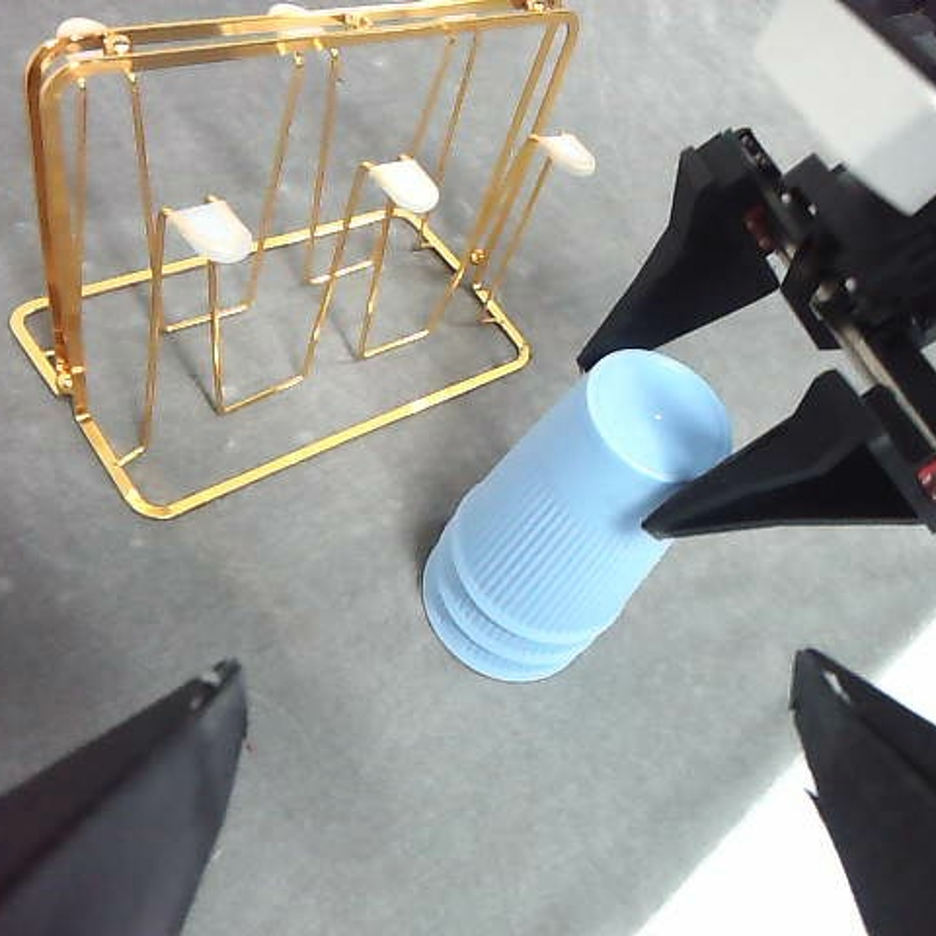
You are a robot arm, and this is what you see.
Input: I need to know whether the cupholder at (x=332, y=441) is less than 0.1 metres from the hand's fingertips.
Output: no
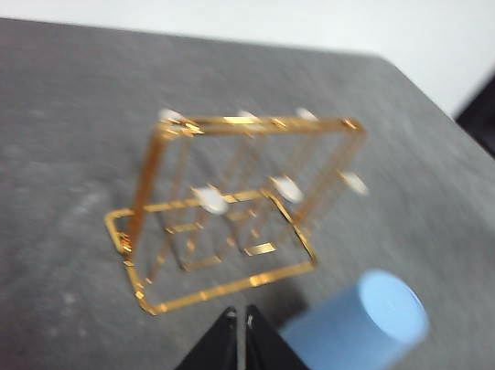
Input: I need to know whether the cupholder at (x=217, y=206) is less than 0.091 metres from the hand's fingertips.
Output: no
